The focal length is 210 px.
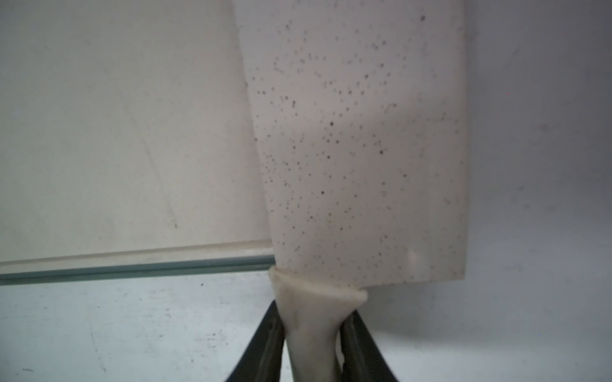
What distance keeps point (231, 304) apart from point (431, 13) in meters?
0.132

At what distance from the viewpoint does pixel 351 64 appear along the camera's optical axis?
66 mm

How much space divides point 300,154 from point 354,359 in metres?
0.064

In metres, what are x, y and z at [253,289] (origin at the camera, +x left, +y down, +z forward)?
(0.025, 0.044, 0.101)

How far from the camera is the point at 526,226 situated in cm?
7.8

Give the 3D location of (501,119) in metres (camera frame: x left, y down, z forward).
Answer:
(-0.066, -0.022, 0.072)

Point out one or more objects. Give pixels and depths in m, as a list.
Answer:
- knife (358, 149): 0.070 m

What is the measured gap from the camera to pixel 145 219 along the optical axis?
0.325 ft

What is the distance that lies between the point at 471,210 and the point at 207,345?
0.139 metres

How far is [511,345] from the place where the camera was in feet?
0.292

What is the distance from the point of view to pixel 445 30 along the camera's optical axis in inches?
2.49

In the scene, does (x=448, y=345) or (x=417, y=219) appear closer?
(x=417, y=219)

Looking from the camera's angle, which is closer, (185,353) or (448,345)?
(448,345)

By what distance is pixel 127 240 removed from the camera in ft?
0.340

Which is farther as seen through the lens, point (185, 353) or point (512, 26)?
point (185, 353)

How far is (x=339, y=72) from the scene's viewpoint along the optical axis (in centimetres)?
6.7

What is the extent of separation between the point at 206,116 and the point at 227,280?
7.0 centimetres

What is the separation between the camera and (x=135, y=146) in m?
0.091
